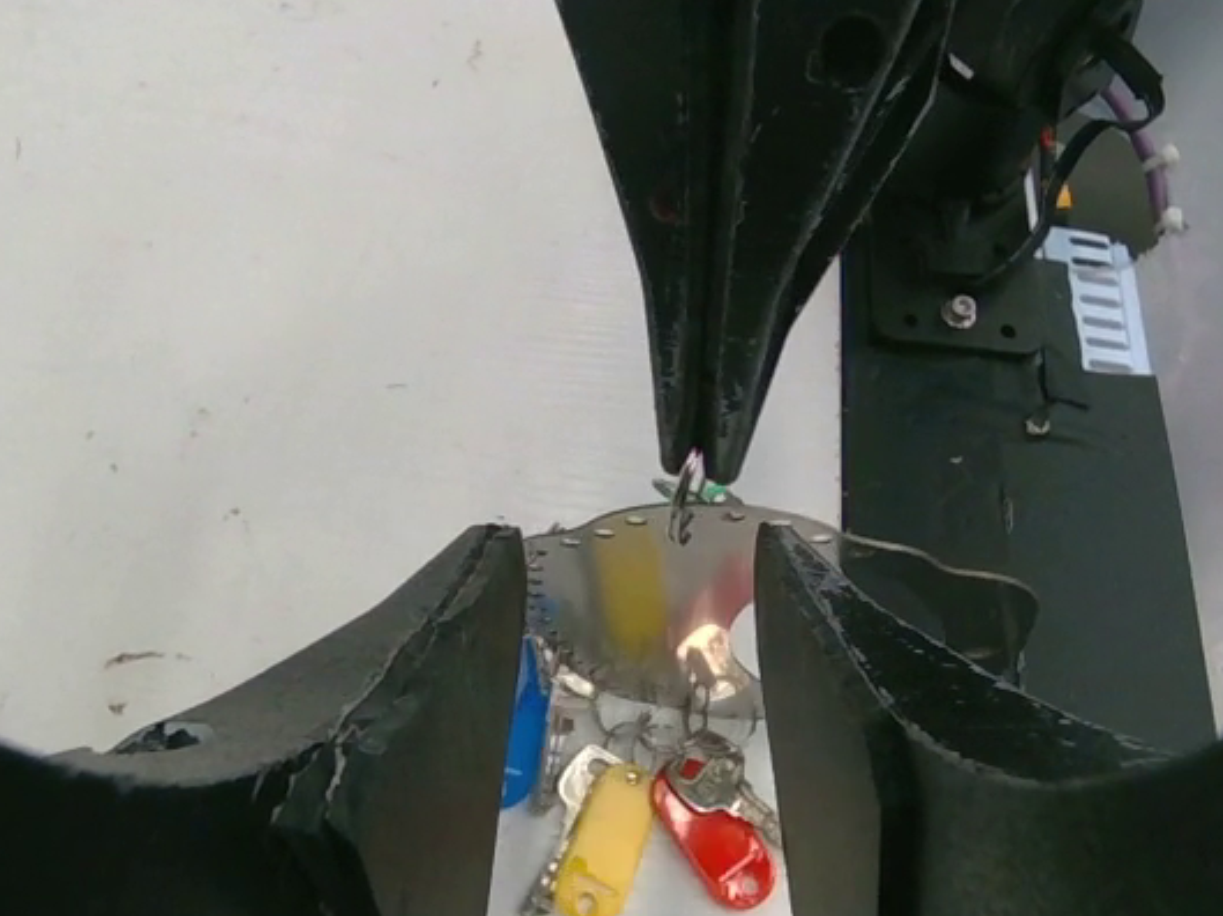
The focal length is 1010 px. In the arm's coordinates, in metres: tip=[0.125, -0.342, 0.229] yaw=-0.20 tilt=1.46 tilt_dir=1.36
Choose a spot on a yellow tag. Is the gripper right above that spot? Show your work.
Yellow tag: pixel (616, 817)
Spot straight below the gripper: (592, 825)
Gap right in the picture ~ 0.007 m
Gap up in the picture ~ 0.002 m
Picture right, in the arm's axes = (cos(yaw), sin(yaw)) = (cos(-0.20), sin(-0.20)) = (0.980, -0.199)
Picture up, in the arm's axes = (-sin(yaw), cos(yaw)) = (0.199, 0.980)
Move = gap right * picture right + gap up * picture up = 0.007 * (0.980, -0.199) + 0.002 * (0.199, 0.980) = (0.007, 0.001) m
Target = tip + move = (0.125, -0.342) + (0.007, 0.001) = (0.132, -0.341) m
Length of the move = sqrt(0.007**2 + 0.001**2) = 0.007 m
Lined up (within 0.02 m)? 0.007 < 0.02, so yes
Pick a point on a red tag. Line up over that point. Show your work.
Red tag: pixel (724, 852)
Spot straight below the gripper: (592, 825)
Gap right in the picture ~ 0.040 m
Gap up in the picture ~ -0.007 m
Picture right, in the arm's axes = (cos(yaw), sin(yaw)) = (cos(-0.20), sin(-0.20)) = (0.980, -0.199)
Picture up, in the arm's axes = (-sin(yaw), cos(yaw)) = (0.199, 0.980)
Move = gap right * picture right + gap up * picture up = 0.040 * (0.980, -0.199) + (-0.007) * (0.199, 0.980) = (0.038, -0.015) m
Target = tip + move = (0.125, -0.342) + (0.038, -0.015) = (0.163, -0.357) m
Length of the move = sqrt(0.038**2 + (-0.015)**2) = 0.041 m
Already lined up (within 0.02 m)? 0.041 >= 0.02, so no
